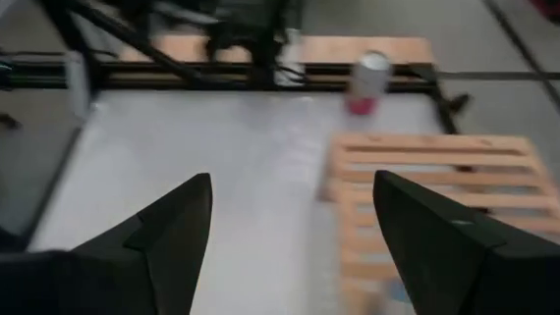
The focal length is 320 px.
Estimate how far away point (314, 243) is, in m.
0.509
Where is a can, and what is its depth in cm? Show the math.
Pixel: (371, 76)
Edges: (355, 113), (380, 52)
Size in the image = √((380 − 355)² + (113 − 52)²) = 66 px
True size ≈ 12.6 cm
Distance = focal length × true size / size in the image = 320 × 12.6 / 66 = 61.1 cm
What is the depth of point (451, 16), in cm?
212.5
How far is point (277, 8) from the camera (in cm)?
49.3
